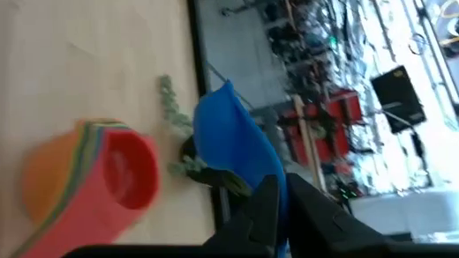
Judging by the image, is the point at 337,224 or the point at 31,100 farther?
the point at 31,100

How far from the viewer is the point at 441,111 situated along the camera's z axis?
10.175 feet

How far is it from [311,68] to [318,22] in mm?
682

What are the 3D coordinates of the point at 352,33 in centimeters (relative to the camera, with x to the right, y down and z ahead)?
(172.4, -134.4, 388.7)

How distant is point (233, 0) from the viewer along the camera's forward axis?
368.6 centimetres

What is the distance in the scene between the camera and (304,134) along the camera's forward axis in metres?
2.713

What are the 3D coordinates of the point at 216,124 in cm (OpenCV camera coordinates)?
(-0.5, -0.2, 12.9)

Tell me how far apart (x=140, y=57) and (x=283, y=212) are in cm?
32.4

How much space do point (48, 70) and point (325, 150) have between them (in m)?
3.178

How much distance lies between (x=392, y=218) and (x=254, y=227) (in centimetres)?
360.7

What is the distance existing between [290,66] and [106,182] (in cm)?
424.9

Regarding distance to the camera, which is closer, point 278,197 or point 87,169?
point 278,197

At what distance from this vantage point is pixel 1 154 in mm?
192

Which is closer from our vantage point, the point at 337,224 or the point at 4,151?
the point at 337,224

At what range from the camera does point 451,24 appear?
10.352 ft

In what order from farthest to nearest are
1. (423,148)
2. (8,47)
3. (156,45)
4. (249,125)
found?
(423,148) → (156,45) → (8,47) → (249,125)

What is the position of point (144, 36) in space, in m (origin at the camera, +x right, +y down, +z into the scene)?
(-0.110, -0.120, 0.381)

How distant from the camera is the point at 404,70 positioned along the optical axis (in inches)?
131.52

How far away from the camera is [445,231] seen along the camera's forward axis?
280.9cm

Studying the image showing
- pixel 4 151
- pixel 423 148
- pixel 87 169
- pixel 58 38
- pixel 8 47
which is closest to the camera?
pixel 87 169

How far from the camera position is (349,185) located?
3.250 meters

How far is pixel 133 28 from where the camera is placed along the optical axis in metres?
0.363

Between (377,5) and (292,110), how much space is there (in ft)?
7.318
